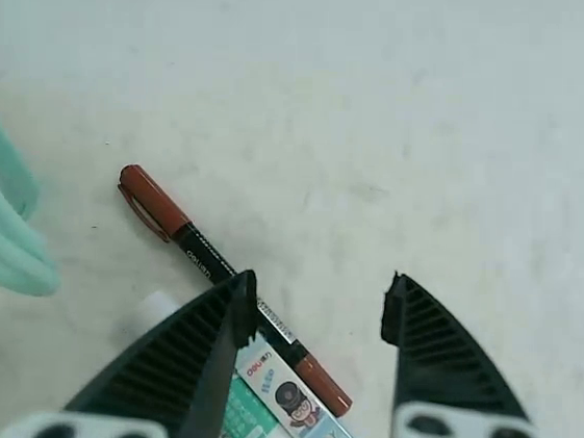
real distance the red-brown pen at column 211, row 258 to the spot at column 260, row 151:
2.5 in.
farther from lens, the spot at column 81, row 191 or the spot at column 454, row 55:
The spot at column 454, row 55.
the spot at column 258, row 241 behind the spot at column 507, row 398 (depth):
5.4 in.
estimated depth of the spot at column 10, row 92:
9.8 in.
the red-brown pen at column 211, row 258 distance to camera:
8.2 in.
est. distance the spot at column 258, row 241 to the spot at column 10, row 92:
6.2 in.
